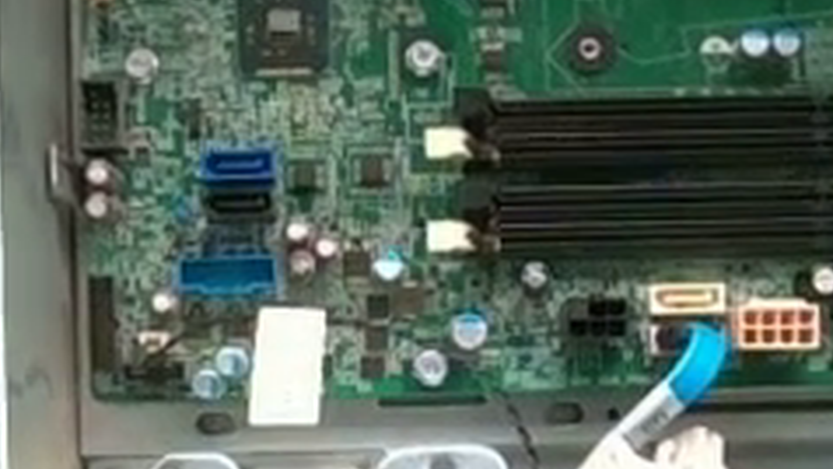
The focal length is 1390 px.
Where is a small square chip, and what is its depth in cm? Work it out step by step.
Position in the image: (285, 15)
Endpoints: (239, 28), (327, 28)
Apparent span = 327 - 239 = 88 px
Real span ≈ 2.1 cm
Depth = focal length * real span / apparent span = 1390 * 2.1 / 88 = 33.2 cm
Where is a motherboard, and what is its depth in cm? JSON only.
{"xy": [533, 22], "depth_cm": 32.6}
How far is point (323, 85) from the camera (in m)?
0.326
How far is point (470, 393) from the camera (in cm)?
32.8
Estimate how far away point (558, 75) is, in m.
0.326
